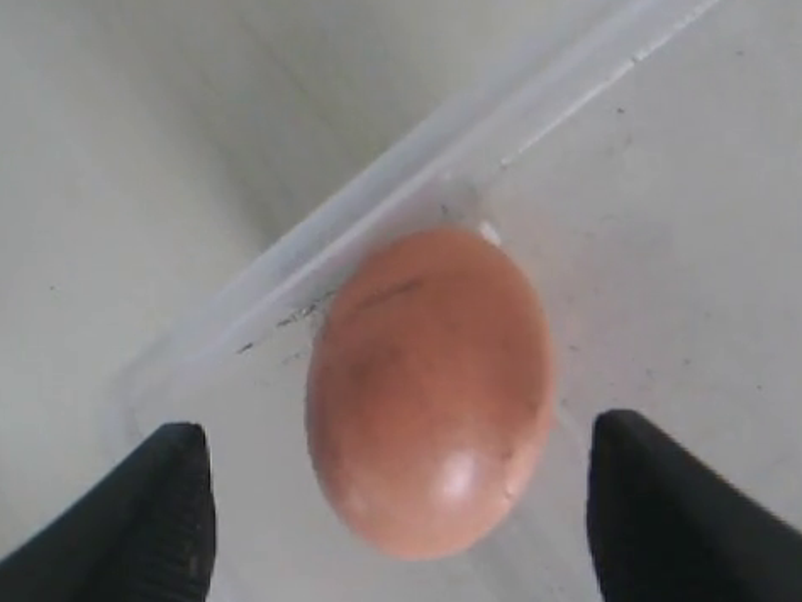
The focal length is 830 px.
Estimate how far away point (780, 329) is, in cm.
15.1
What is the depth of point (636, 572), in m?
0.101
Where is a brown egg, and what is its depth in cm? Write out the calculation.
Location: (429, 382)
Endpoints: (430, 231), (430, 557)
Size in the image = 557 - 231 = 326 px
True size: about 5.3 cm
Depth = focal length * true size / size in the image = 830 * 5.3 / 326 = 13.5 cm
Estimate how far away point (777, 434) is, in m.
0.155
